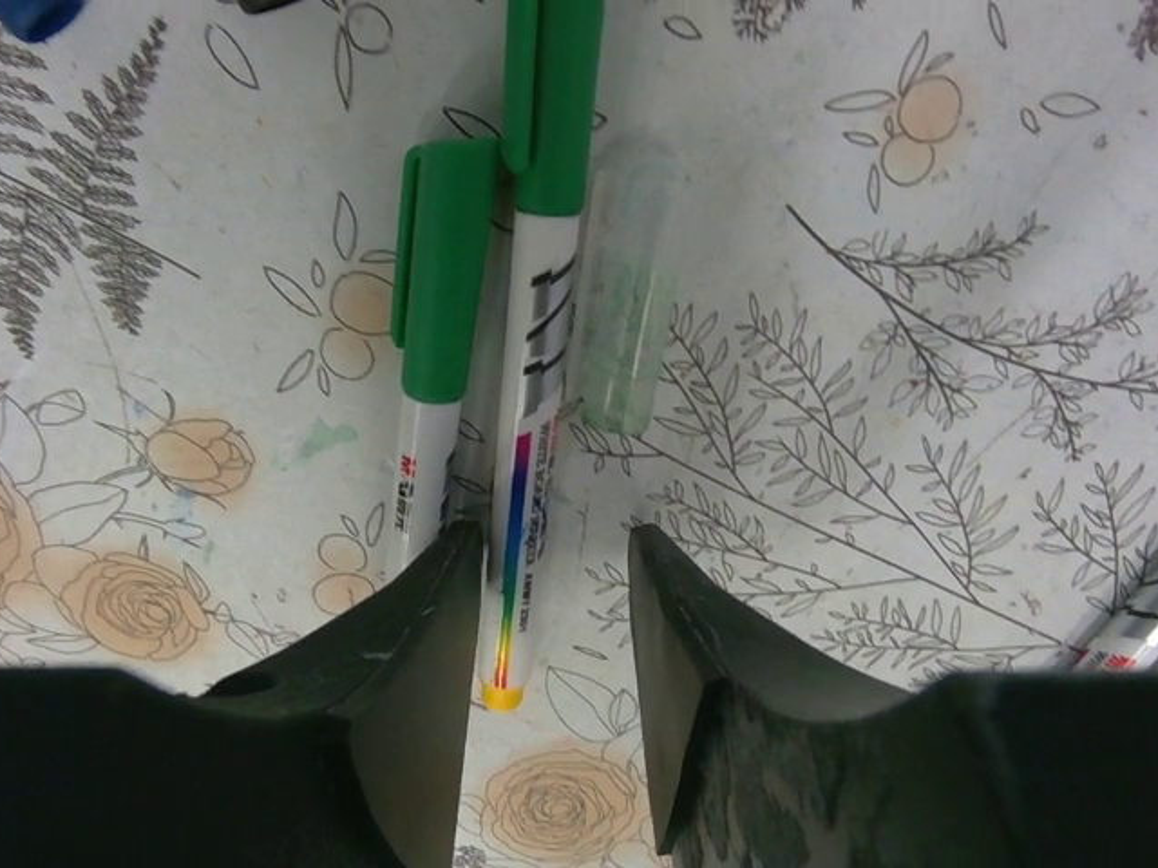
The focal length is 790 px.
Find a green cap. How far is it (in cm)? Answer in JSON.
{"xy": [549, 136], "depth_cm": 11.1}
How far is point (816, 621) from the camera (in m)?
0.164
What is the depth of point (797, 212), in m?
0.126
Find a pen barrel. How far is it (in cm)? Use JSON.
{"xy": [538, 317], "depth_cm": 12.3}
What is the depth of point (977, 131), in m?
0.122
